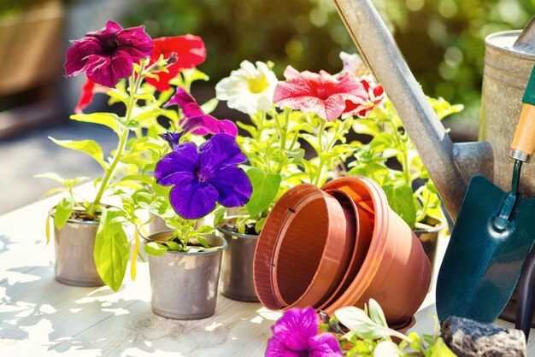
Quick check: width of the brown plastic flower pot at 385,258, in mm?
Probably around 133 mm.
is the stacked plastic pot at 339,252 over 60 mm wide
Yes
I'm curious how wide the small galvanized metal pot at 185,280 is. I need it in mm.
Approximately 88 mm.
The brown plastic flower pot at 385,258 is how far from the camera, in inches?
About 44.9 in from the camera.
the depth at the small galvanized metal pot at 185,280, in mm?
I'd estimate 1220 mm.
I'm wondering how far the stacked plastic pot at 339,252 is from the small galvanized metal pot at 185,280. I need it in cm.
16.7 cm or so.
